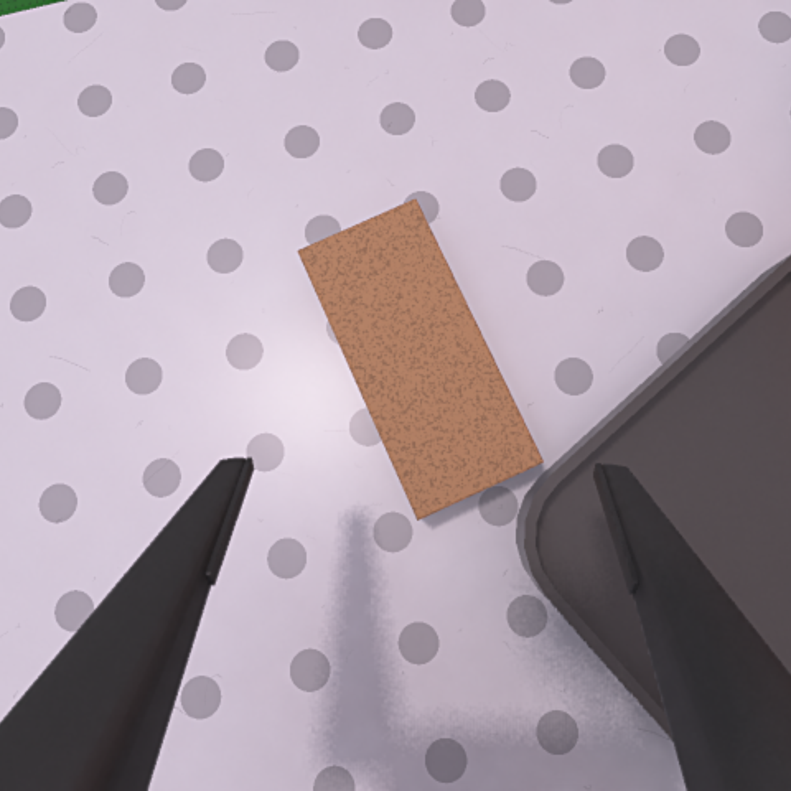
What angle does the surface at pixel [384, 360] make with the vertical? Approx. 90 deg
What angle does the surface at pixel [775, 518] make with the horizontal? Approx. 0 deg
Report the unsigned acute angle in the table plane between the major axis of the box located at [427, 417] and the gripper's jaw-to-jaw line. Approx. 65 deg
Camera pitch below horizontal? Approx. 81 deg
